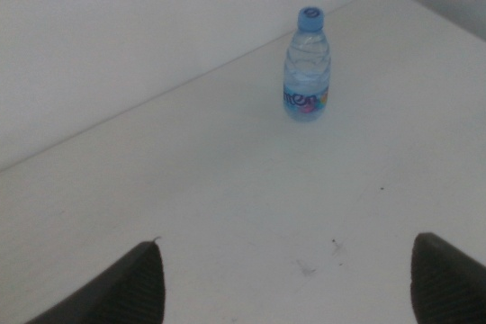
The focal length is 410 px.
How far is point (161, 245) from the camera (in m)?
0.49
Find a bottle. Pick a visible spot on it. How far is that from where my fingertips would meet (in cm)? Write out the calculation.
Where the fingertips would meet: pixel (288, 268), depth ≈ 11.9 cm
Bottle: pixel (307, 62), depth ≈ 52.8 cm
Forward = object depth − fingertip depth = 52.8 − 11.9 = 40.9 cm
Right of the fingertips ≈ 3.9 cm
Down from the fingertips ≈ -16.0 cm
Total distance = √(forward² + right² + down²) = √(40.9² + 3.9² + (-16.0)²) = 44.1 cm
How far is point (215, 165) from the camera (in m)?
0.57
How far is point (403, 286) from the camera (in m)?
0.46
